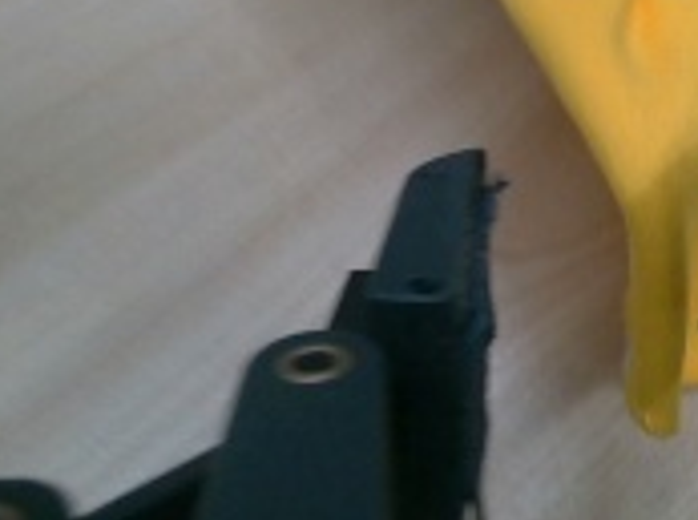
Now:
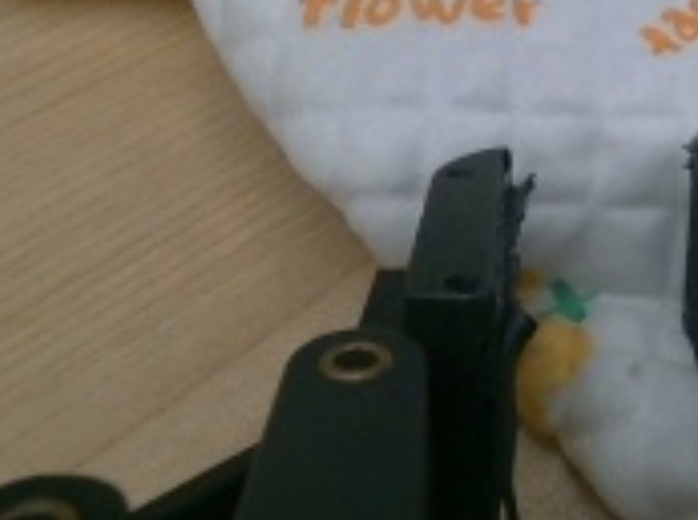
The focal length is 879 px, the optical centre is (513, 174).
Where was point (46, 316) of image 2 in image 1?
out of view
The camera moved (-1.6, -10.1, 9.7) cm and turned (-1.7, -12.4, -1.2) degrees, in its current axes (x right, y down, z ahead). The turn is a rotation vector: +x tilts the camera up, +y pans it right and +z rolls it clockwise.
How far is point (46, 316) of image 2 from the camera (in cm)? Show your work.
In image 1: out of view, so can't triangulate
Estimated depth ≈ 12.2 cm
